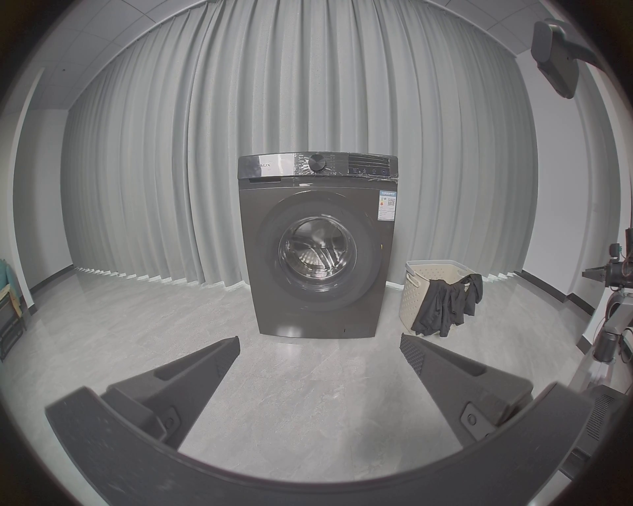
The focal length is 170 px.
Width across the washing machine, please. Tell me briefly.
58.1 cm or so.

